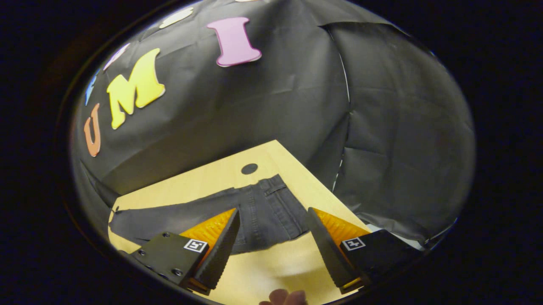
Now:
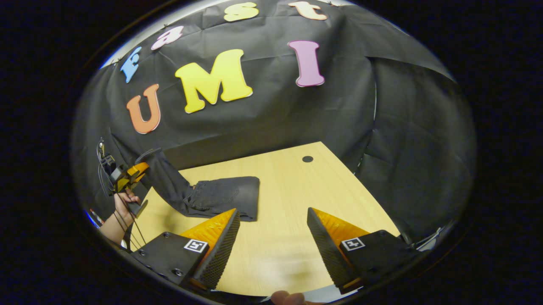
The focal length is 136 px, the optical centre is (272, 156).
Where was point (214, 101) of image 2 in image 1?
[131, 111]
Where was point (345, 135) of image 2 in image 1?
[310, 125]
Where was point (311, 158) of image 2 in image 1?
[255, 167]
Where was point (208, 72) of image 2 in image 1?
[127, 80]
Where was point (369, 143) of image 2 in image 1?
[349, 131]
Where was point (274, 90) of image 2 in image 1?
[190, 79]
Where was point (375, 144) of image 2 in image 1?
[357, 132]
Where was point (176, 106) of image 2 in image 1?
[107, 123]
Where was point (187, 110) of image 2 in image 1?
[113, 126]
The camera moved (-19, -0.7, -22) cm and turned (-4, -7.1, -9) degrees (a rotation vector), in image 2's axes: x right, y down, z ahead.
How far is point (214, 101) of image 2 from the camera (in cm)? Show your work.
In image 1: (131, 111)
Lens distortion: too large to triangulate
Estimated depth ≈ 52.5 cm
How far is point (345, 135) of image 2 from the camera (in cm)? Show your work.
In image 1: (310, 125)
Lens distortion: too large to triangulate
Estimated depth ≈ 71.2 cm
